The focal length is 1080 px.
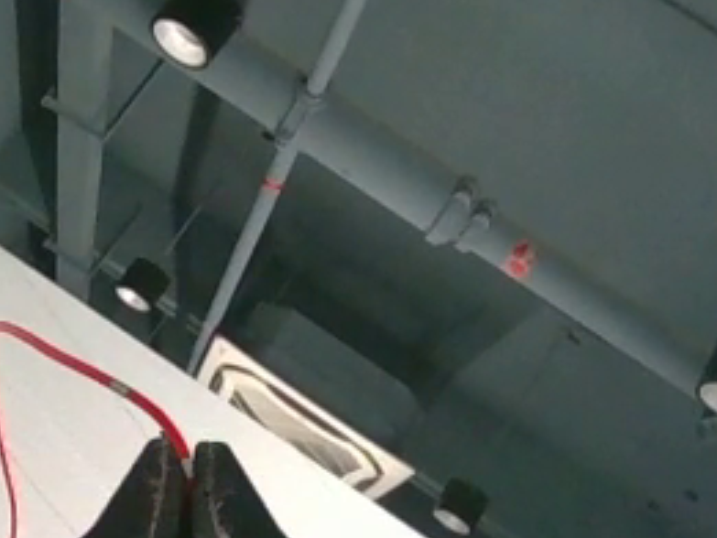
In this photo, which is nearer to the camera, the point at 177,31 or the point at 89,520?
the point at 89,520

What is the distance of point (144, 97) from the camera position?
411.6cm

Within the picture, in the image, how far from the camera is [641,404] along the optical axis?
4075mm

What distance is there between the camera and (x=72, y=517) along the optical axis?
2.607 feet

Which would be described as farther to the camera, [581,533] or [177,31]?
[581,533]

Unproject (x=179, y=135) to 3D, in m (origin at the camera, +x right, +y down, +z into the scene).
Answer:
(-0.701, -0.519, 4.177)

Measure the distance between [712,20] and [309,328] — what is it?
1952 mm

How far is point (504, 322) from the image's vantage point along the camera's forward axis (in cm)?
412.0

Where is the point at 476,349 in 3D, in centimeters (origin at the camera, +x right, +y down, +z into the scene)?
(44.6, 31.9, 430.0)

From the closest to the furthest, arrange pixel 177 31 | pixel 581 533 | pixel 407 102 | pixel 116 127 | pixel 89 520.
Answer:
pixel 89 520
pixel 177 31
pixel 407 102
pixel 116 127
pixel 581 533

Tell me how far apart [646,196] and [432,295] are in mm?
1088

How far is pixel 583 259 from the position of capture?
3620 mm

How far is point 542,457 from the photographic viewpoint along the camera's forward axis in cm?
446.5

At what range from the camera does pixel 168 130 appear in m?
4.171

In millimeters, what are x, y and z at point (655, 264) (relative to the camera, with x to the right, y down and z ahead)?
(897, -8, 3487)

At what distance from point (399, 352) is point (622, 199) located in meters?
1.328

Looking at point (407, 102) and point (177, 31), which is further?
point (407, 102)

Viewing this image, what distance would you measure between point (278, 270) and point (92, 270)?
30.58 inches

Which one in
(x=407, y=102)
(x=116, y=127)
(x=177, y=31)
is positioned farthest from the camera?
(x=116, y=127)

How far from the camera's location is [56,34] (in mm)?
4224

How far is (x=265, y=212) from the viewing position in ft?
10.416

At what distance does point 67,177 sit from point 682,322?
224.1cm

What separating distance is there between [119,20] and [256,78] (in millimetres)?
382
